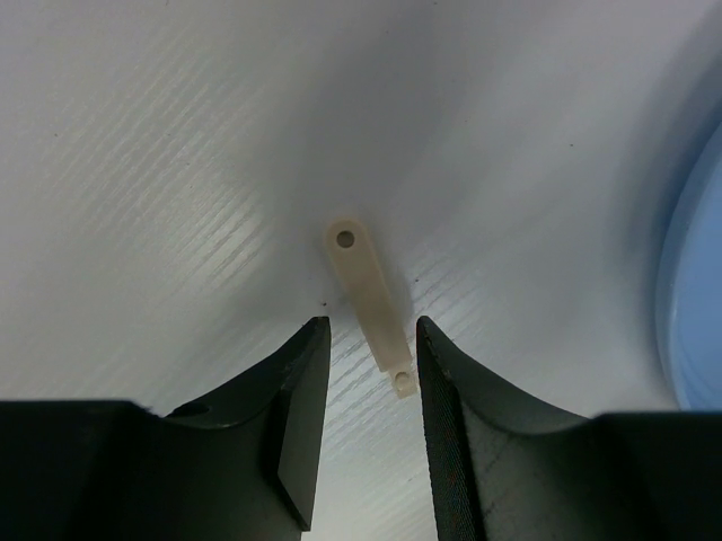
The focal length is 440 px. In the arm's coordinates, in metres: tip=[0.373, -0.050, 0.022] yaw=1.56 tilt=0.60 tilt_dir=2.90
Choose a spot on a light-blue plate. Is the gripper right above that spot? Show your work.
Light-blue plate: at (690, 271)
Spot straight below the gripper: (366, 319)
Error right in the image ≈ 0.119 m
Error up in the image ≈ 0.014 m
Image right, in the arm's axes = (cos(yaw), sin(yaw)) = (cos(1.56), sin(1.56)) = (0.011, 1.000)
Image up, in the arm's axes = (-sin(yaw), cos(yaw)) = (-1.000, 0.011)
Move = error right · image right + error up · image up = 0.119 · (0.011, 1.000) + 0.014 · (-1.000, 0.011) = (-0.013, 0.119) m
New position = tip + move = (0.373, -0.050) + (-0.013, 0.119) = (0.360, 0.069) m
Distance to move = √((-0.013)² + 0.119²) = 0.120 m
Lined up (within 0.02 m)? 0.120 ≥ 0.02, so no
